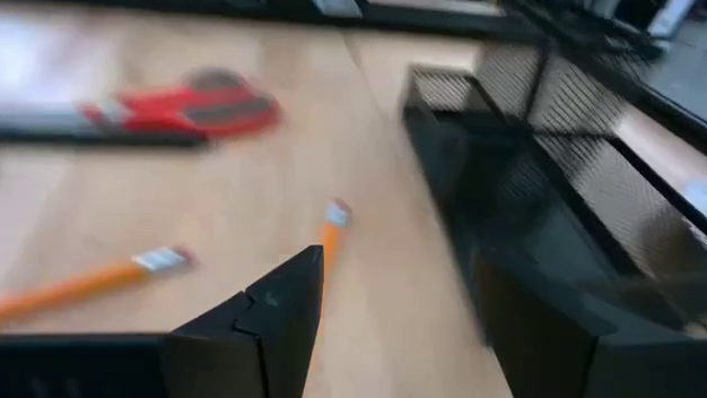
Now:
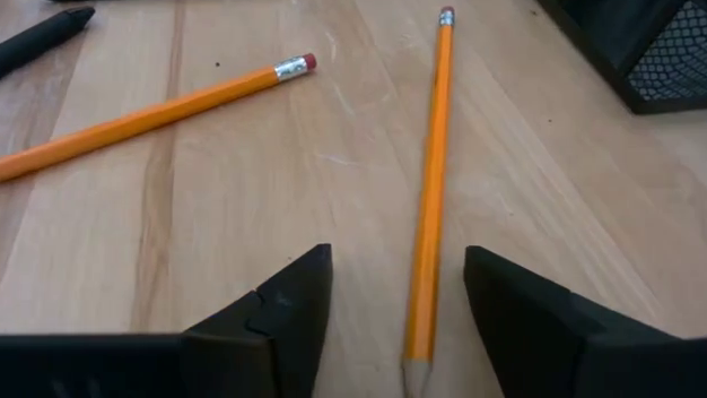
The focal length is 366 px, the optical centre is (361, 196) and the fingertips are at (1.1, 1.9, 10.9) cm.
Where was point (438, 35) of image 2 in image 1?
[328, 232]
